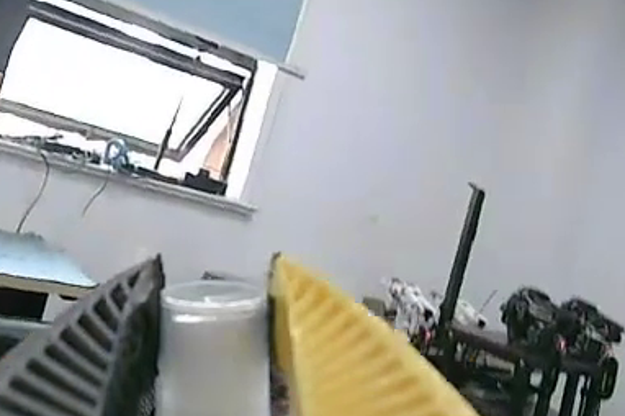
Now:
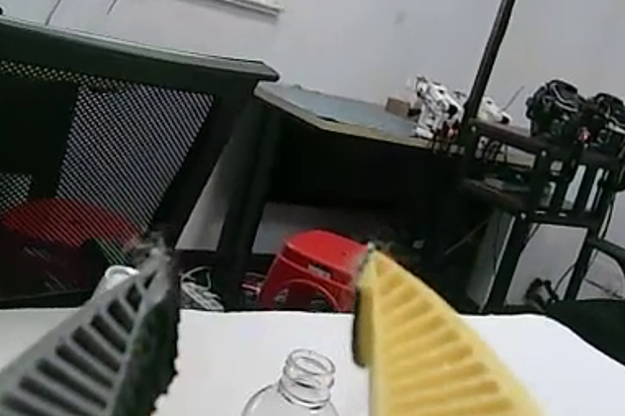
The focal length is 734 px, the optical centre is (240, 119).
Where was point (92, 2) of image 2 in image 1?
[67, 203]
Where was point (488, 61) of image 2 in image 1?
[460, 264]
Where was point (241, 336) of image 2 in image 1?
out of view
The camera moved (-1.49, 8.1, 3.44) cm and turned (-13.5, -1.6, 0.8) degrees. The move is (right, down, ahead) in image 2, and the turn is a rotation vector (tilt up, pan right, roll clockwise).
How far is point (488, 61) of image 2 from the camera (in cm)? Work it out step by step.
Same point in image 1: (460, 264)
Lens distortion: small
Corrected for the turn = (460, 264) rotated by (13.5, 1.6, -0.8) degrees = (479, 86)
Disparity in y = 86 - 61 = 25 px
Pixels from centre = 86 - 119 = -33 px
Depth = (focal length * move down - pixels from centre * move ahead) / disparity = (734 * 8.1 - (-33) * 3.44) / 25 = (5945.4 - (-113.52)) / 25 = 6058.92 / 25 = 242.4 cm
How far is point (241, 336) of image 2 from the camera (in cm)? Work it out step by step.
Same point in image 1: out of view, so can't triangulate
Depth: about 54.8 cm
